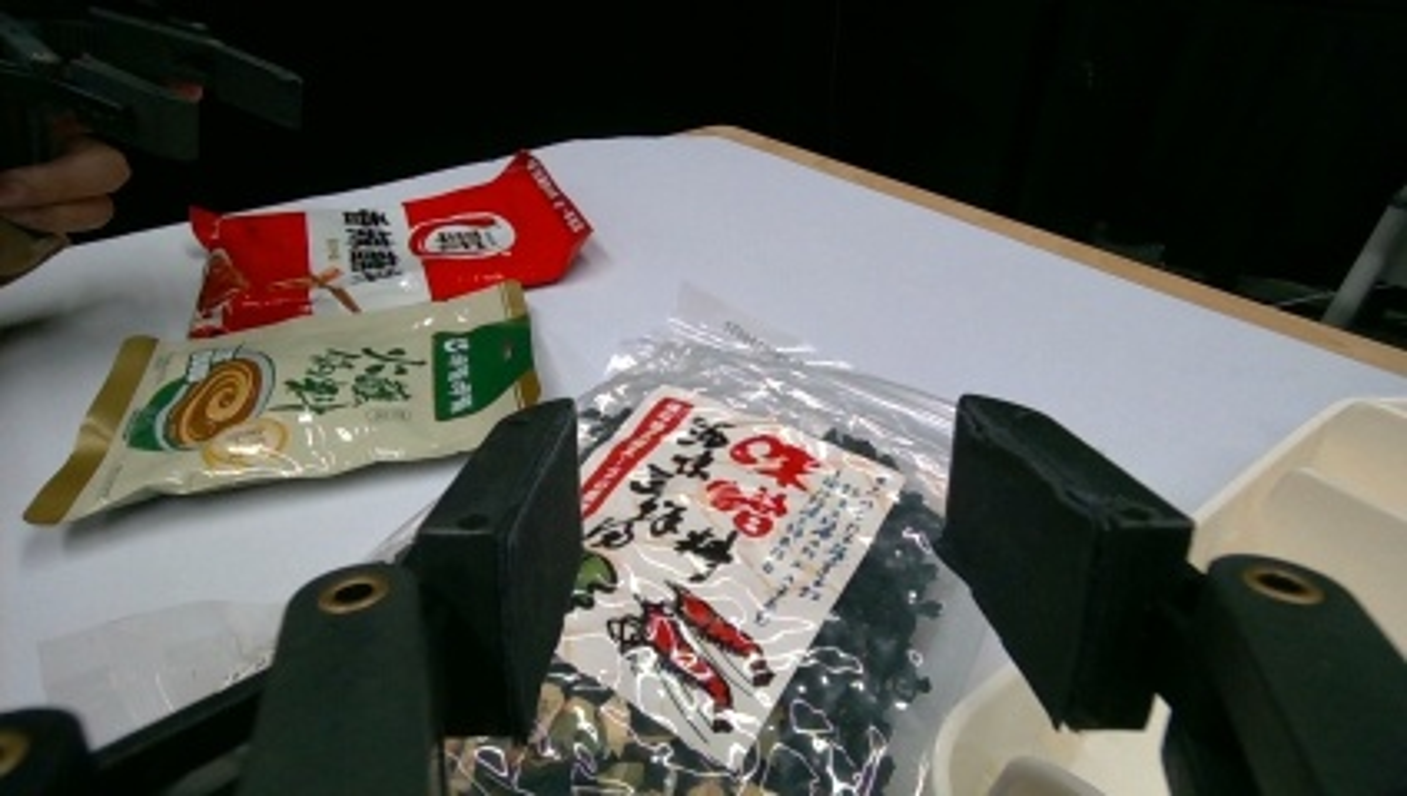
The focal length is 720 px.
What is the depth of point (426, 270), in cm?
39.9
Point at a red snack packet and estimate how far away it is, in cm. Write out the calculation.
Pixel: (300, 263)
Edge pixels: (207, 270), (574, 212)
Span in pixels = √((574 - 207)² + (270 - 212)²) = 372 px
True span ≈ 20.2 cm
Distance from the camera = focal length × true span / span in pixels = 720 × 20.2 / 372 = 39.1 cm
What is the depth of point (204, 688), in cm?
20.4
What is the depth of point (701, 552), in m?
0.21
